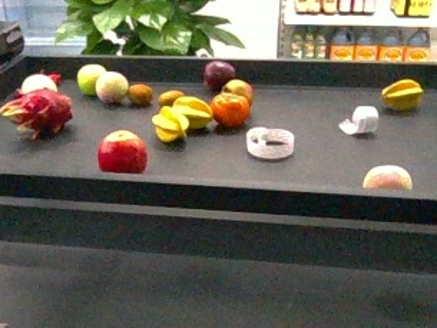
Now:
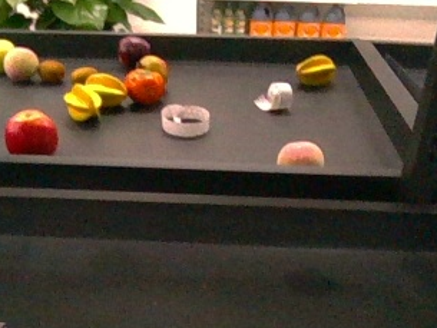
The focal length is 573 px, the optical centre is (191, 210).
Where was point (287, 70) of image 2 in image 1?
[372, 94]
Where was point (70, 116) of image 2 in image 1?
[158, 137]
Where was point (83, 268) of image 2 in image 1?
[172, 283]
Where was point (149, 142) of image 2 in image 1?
[234, 163]
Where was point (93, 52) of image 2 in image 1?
[180, 76]
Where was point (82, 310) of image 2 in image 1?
[171, 323]
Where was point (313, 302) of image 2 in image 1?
[401, 327]
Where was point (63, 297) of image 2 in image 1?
[153, 309]
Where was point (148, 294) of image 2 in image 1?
[234, 310]
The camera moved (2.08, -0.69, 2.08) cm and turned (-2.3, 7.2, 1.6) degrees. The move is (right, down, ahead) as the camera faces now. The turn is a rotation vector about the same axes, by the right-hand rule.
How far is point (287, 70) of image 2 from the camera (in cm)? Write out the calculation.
Match in image 1: (372, 94)
Lens distortion: small
Corrected for the turn = (372, 94) rotated by (2.3, -7.2, -1.6) degrees = (293, 70)
Disparity in x = 293 - 287 = 6 px, too small to triangulate
Depth by eye ≈ 143.7 cm
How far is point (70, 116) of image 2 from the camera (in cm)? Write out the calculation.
Match in image 1: (158, 137)
Lens distortion: small
Corrected for the turn = (158, 137) rotated by (2.3, -7.2, -1.6) degrees = (82, 114)
Disparity in x = 82 - 70 = 12 px
Pixels from centre = 82 - 191 = -109 px
Depth = (focal length * move right - pixels from centre * move ahead) / disparity = (573 * 2.08 - (-109) * 2.08) / 12 = (1191.84 - (-226.72)) / 12 = 1418.56 / 12 = 118.2 cm
